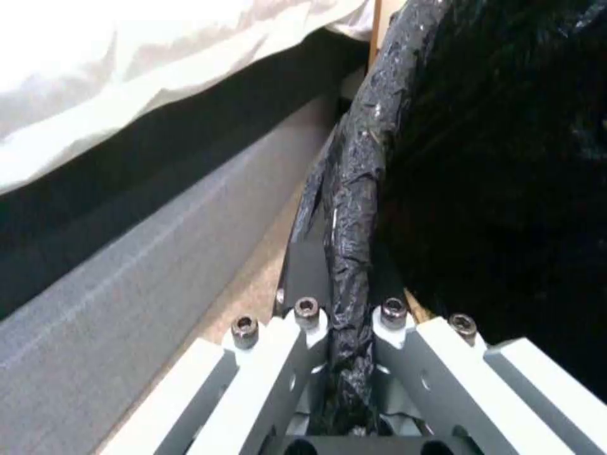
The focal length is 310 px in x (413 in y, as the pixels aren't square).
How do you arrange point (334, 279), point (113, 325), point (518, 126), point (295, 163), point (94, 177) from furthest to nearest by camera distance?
point (295, 163)
point (113, 325)
point (94, 177)
point (518, 126)
point (334, 279)

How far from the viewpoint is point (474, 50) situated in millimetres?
153

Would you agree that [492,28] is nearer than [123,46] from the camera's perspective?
Yes

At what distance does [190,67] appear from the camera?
0.342 m

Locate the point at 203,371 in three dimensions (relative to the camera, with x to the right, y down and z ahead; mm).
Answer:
(-25, 26, 76)

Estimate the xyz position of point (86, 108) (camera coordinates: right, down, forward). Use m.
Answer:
(-0.195, -0.083, 0.275)

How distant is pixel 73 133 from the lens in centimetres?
27.3

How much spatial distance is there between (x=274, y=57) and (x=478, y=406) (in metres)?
0.517

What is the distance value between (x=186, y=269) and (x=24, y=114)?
0.266m

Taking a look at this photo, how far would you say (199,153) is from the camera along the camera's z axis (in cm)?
45.7

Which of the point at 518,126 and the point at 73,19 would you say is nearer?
the point at 518,126

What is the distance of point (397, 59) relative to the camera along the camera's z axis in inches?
4.55

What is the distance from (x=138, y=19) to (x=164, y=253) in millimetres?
234

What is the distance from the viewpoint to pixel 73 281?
0.354 m

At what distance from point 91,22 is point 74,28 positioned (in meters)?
0.014

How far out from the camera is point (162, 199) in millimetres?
431

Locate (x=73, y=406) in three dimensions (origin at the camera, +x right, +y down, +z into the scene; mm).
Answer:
(-281, 159, 373)

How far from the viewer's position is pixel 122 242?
394 millimetres

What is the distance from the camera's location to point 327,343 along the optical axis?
9.0 cm

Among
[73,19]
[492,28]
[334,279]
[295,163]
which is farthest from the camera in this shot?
[295,163]

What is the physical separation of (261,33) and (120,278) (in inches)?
11.69

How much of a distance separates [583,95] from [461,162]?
64mm

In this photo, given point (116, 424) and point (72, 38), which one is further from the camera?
point (116, 424)
